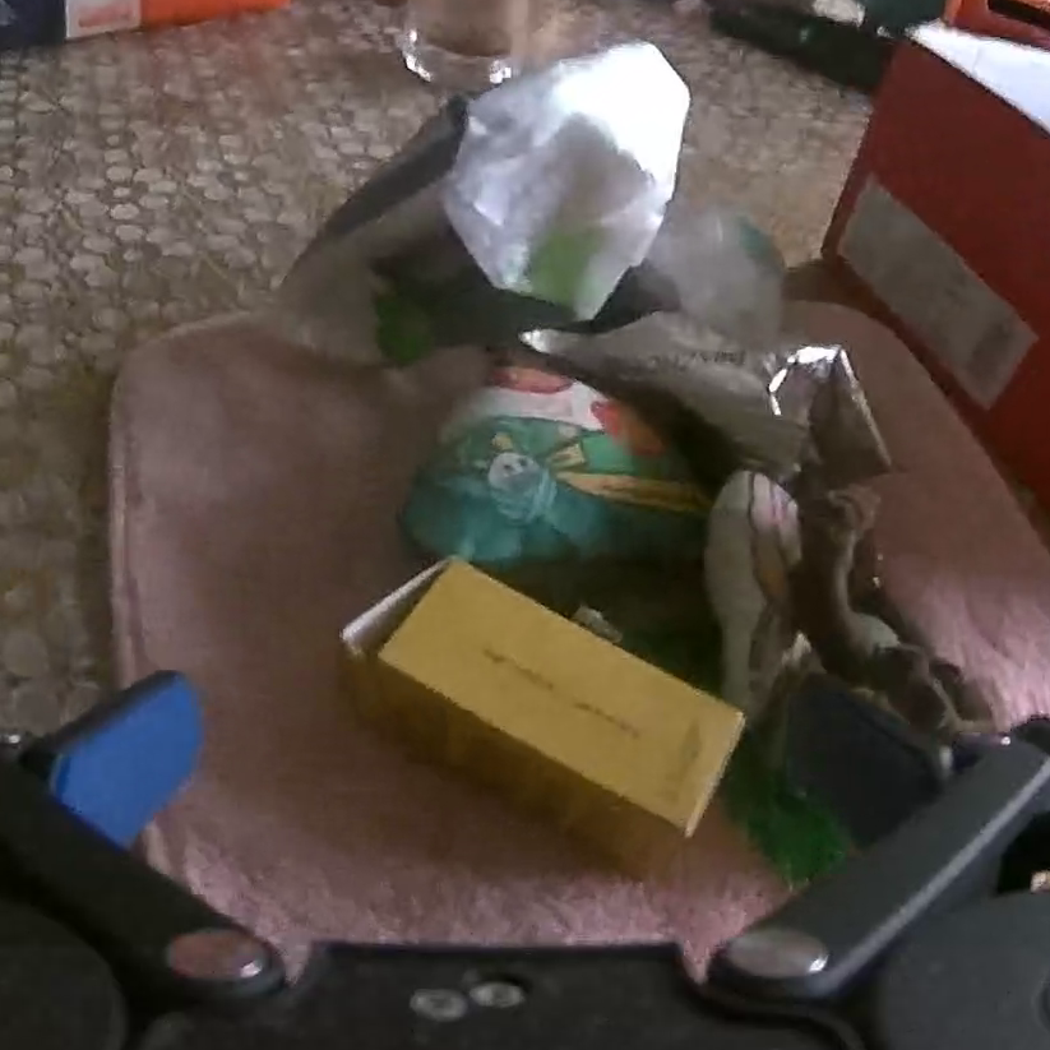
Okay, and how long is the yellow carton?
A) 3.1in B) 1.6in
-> A)
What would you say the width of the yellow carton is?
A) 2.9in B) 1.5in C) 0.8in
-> B)
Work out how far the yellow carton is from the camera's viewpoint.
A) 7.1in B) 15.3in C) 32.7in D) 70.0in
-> A)
